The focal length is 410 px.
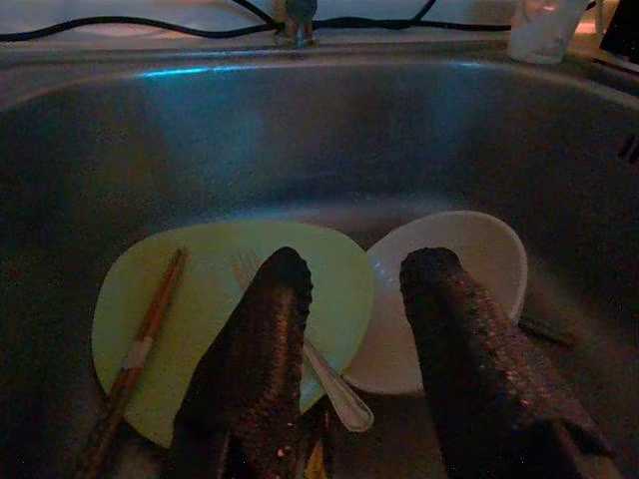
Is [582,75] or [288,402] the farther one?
[582,75]

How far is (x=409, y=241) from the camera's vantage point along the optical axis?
334 millimetres

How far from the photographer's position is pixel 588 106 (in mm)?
333

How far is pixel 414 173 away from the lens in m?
0.430

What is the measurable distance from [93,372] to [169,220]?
14.6cm

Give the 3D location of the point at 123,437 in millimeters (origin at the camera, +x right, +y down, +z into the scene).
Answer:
(-123, 123, 249)

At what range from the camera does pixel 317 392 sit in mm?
252

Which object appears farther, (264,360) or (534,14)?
(534,14)

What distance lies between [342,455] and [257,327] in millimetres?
210

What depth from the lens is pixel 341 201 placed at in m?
0.423

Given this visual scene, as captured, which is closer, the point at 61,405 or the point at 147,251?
the point at 61,405

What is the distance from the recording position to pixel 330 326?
29.4cm

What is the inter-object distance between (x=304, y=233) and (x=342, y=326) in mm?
112

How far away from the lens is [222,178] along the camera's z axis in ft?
1.240

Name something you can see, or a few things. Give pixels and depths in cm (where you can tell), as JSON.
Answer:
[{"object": "pale green plate", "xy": [199, 309]}, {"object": "metal fork", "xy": [329, 383], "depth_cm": 25.4}, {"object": "wooden chopstick", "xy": [145, 335], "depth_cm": 29.1}, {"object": "white bowl", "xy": [469, 269]}]

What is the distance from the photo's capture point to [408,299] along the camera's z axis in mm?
92

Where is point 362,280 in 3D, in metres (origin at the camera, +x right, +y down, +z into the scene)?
(0.033, 0.033, 0.327)

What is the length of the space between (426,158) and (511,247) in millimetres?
181
